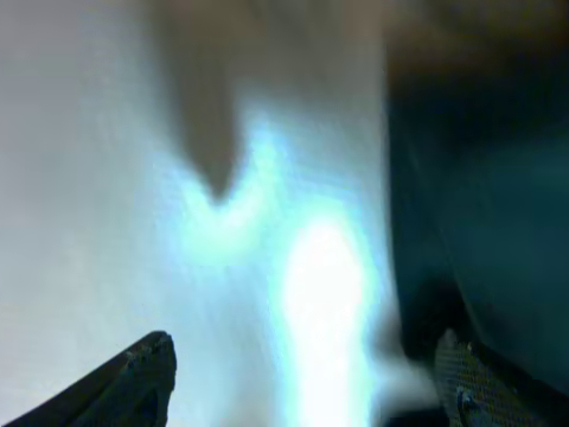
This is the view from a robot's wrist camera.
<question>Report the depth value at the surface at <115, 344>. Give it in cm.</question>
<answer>16.3 cm</answer>
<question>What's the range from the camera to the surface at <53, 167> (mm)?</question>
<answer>121 mm</answer>
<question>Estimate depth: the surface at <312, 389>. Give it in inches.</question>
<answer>7.0 in</answer>
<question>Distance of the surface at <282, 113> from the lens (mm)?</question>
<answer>110 mm</answer>
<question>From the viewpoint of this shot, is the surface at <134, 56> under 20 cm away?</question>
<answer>Yep</answer>
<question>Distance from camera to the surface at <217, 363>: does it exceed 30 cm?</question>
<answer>Nope</answer>
